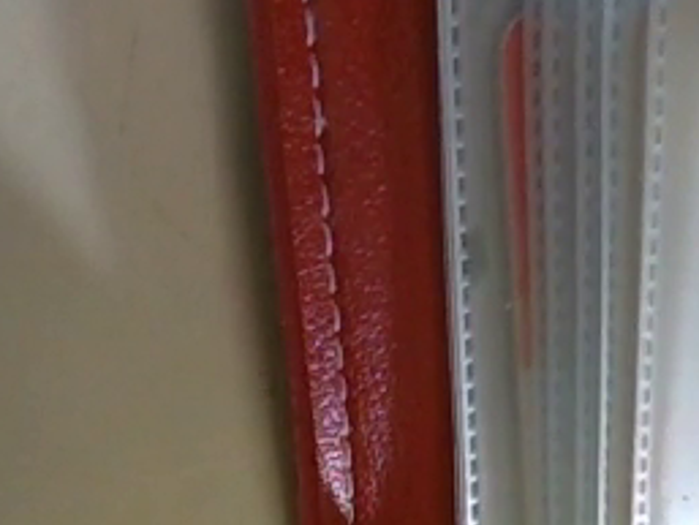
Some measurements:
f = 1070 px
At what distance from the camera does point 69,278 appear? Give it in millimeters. 71 mm
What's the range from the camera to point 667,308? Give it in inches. 3.2 in
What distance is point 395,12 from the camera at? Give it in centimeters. 7.1 cm
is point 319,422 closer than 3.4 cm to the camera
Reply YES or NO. NO
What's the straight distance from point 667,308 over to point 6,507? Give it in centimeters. 5.0 cm
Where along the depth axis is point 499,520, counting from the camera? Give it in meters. 0.087 m
